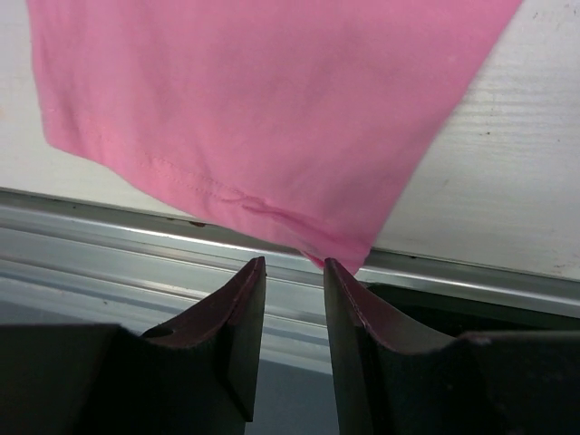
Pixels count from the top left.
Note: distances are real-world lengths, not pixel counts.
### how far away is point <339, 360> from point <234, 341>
36 millimetres

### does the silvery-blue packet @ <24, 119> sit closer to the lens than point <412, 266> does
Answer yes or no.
This image doesn't seem to have a silvery-blue packet in it.

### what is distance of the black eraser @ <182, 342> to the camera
There isn't a black eraser in this view.

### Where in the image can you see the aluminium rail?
<109, 245>

